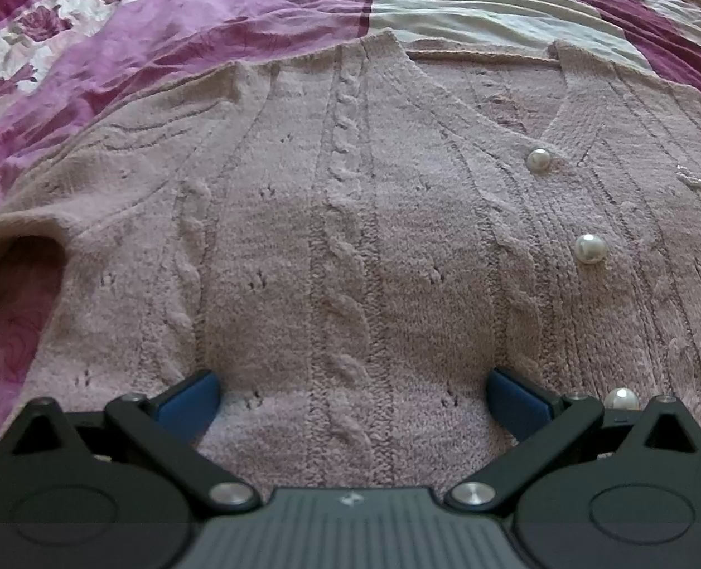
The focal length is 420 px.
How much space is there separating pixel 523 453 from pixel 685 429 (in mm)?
40

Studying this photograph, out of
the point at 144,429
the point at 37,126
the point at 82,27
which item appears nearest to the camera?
the point at 144,429

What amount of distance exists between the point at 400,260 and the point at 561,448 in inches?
4.14

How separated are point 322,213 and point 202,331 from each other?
7.3 centimetres

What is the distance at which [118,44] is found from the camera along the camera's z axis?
0.39 meters

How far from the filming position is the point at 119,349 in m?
0.15

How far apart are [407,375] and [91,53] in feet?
1.77

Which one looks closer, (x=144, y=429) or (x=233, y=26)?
(x=144, y=429)

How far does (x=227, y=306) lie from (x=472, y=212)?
0.11 metres

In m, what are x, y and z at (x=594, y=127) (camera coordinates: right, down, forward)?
(0.158, -0.100, 0.220)

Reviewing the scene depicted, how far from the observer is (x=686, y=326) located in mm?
134

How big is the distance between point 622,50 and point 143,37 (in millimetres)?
544

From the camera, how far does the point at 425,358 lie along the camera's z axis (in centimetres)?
14.3

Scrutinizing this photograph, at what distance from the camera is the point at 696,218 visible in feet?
0.54

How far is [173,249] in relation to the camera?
17.8 centimetres

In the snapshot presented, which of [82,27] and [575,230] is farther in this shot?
[82,27]

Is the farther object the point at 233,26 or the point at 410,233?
the point at 233,26

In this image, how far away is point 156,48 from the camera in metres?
0.35

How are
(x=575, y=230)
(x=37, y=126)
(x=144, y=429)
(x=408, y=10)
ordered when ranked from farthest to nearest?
(x=408, y=10) > (x=37, y=126) > (x=575, y=230) > (x=144, y=429)

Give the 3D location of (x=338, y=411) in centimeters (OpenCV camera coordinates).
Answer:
(-0.4, 4.2, 13.3)

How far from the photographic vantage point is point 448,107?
235 millimetres

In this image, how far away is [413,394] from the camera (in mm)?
136

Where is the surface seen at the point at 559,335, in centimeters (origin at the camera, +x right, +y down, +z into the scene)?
(7.9, 2.0, 14.1)
